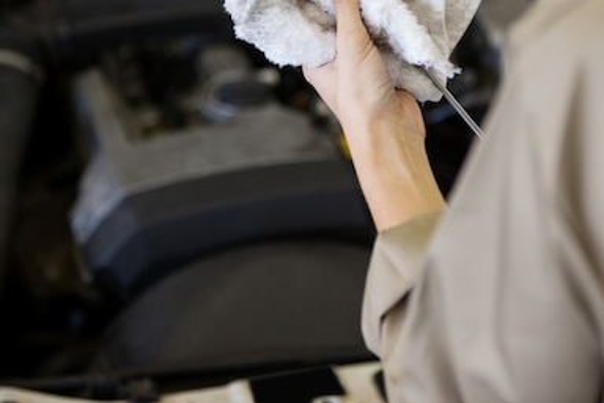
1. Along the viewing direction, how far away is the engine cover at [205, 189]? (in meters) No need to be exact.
2.12 meters
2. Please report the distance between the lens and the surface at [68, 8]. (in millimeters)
2548 millimeters
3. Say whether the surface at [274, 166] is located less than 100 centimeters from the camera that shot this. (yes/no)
No
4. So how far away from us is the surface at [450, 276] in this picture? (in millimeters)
1225 millimeters
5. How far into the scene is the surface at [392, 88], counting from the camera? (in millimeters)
1496 millimeters
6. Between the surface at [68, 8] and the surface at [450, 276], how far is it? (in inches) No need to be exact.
55 inches
